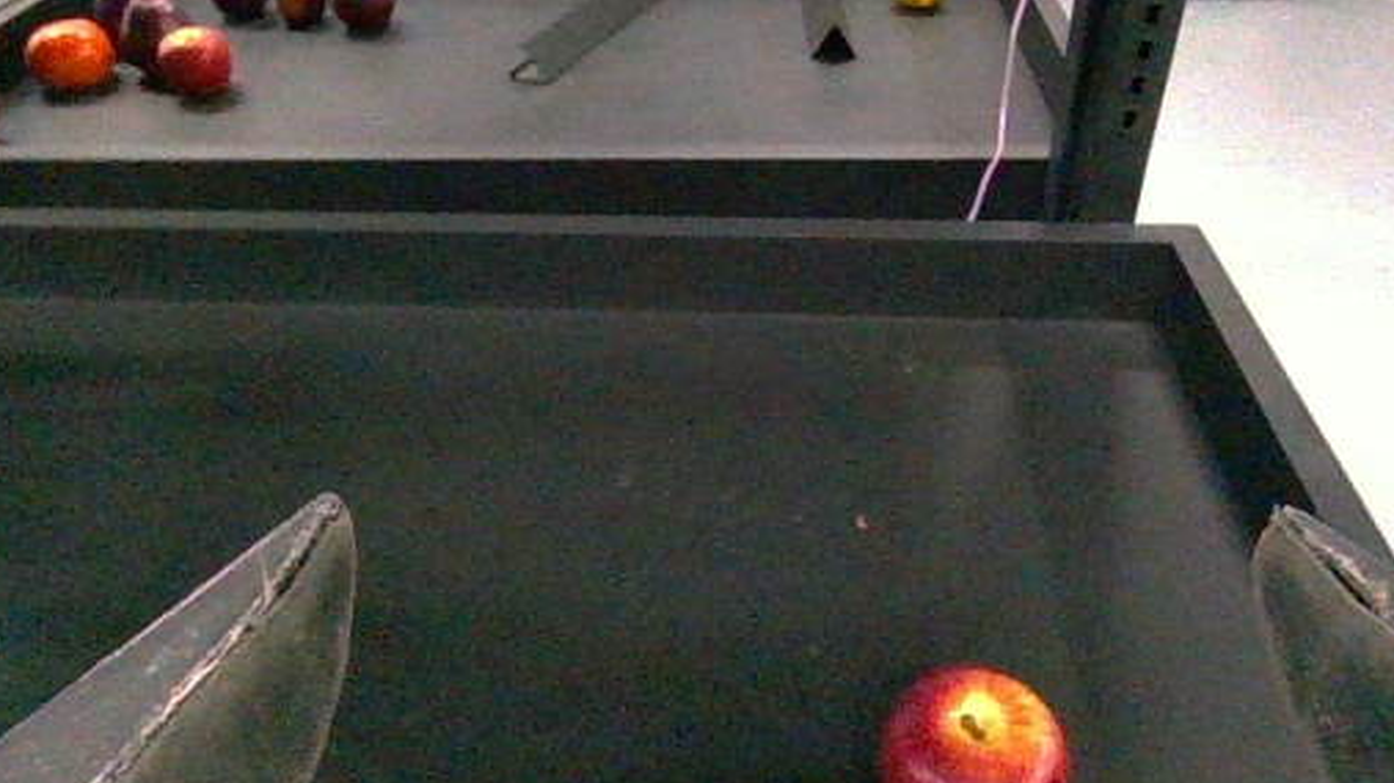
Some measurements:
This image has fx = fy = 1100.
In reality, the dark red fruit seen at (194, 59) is 8 cm wide.
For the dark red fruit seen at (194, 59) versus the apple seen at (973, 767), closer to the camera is the apple.
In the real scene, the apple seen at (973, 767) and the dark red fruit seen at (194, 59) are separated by 108 cm, point to point.
